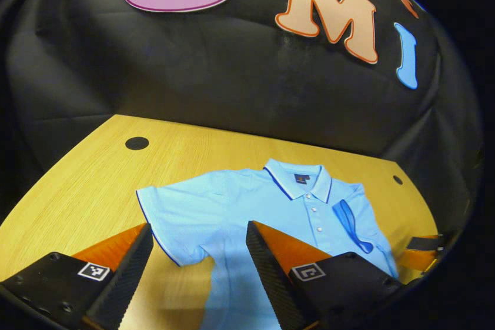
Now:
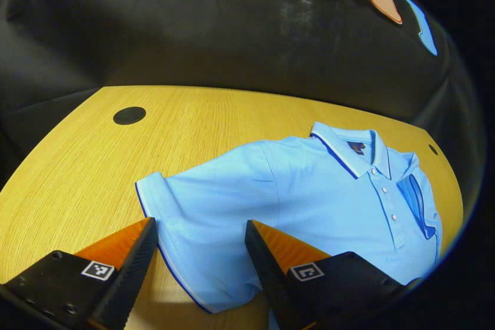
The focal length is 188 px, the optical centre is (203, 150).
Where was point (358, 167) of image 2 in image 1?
[295, 192]
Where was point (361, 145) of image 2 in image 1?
[307, 177]
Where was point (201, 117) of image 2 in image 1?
[187, 150]
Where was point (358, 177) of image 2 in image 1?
[293, 199]
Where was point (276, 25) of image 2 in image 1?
[253, 79]
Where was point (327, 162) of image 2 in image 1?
[269, 187]
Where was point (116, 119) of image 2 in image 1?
[126, 145]
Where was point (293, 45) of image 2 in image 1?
[265, 95]
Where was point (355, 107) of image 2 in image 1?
[320, 144]
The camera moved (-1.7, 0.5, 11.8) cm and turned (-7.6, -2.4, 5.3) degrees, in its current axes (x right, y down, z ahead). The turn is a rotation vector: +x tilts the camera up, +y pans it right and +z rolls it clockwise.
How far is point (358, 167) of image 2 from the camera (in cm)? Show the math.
Match in image 1: (295, 192)
Lens distortion: too large to triangulate
Depth by eye ≈ 19.3 cm
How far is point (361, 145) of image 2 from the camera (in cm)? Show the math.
Match in image 1: (307, 177)
Lens distortion: too large to triangulate
Depth by eye ≈ 23.7 cm
